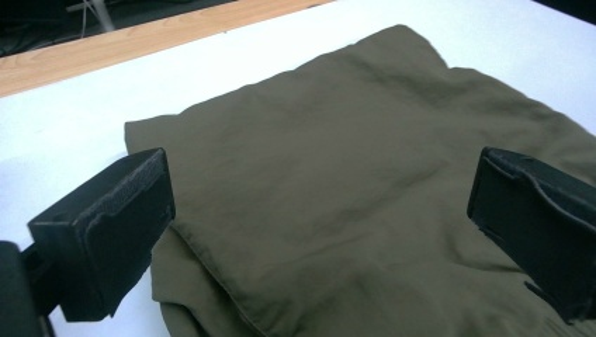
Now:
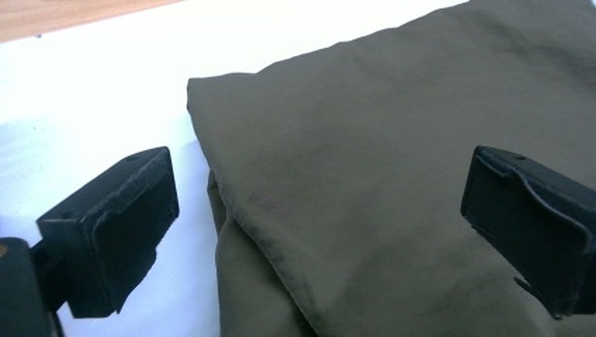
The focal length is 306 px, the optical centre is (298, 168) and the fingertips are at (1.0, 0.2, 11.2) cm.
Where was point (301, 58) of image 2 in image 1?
[215, 99]
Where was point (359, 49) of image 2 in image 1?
[261, 89]
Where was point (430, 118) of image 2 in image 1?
[316, 135]
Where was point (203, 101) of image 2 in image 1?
[136, 138]
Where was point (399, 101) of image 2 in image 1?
[293, 125]
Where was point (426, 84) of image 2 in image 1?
[313, 110]
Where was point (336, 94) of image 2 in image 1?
[241, 124]
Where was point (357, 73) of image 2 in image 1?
[259, 107]
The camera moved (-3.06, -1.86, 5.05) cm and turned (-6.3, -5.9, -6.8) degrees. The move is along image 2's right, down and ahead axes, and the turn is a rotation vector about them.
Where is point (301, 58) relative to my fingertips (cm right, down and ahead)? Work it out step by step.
In image 1: (215, 99)
Lens distortion: small
Corrected for the turn = (215, 99) rotated by (6.3, 5.9, 6.8) degrees = (257, 57)
Shift in x = 257 − 301 = -44 px
Pixels from centre = 257 − 298 = -41 px
Depth = (focal length × move right − pixels from centre × move ahead) ÷ shift = (306 × (-3.06) − (-41) × 5.05) ÷ (-44) = (-936.36 − (-207.05)) ÷ (-44) = -729.31 ÷ (-44) = 16.6 cm
Right of the camera = (x − centre x) × depth ÷ focal length = (301 − 298) × 16.6 ÷ 306 = 0.2 cm
Down from the camera = (y − centre y) × depth ÷ focal length = (58 − 168) × 16.6 ÷ 306 = -6.0 cm
From the fingertips = (right, down, depth) − fingertips = (0.2, -6.0, 16.6) − (1.0, 0.2, 11.2) = (-0.8, -6.2, 5.4) cm
Between the fingers? no
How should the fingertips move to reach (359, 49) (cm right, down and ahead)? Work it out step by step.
In image 1: (261, 89)
Lens distortion: small
Corrected for the turn = (261, 89) rotated by (6.3, 5.9, 6.8) degrees = (304, 50)
Shift in x = 304 − 359 = -55 px
Pixels from centre = 304 − 298 = 6 px
Depth = (focal length × move right − pixels from centre × move ahead) ÷ shift = (306 × (-3.06) − 6 × 5.05) ÷ (-55) = (-936.36 − 30.3) ÷ (-55) = -966.66 ÷ (-55) = 17.6 cm
Right of the camera = (x − centre x) × depth ÷ focal length = (359 − 298) × 17.6 ÷ 306 = 3.5 cm
Down from the camera = (y − centre y) × depth ÷ focal length = (49 − 168) × 17.6 ÷ 306 = -6.8 cm
From the fingertips = (right, down, depth) − fingertips = (3.5, -6.8, 17.6) − (1.0, 0.2, 11.2) = (2.5, -7.0, 6.4) cm
Between the fingers? no
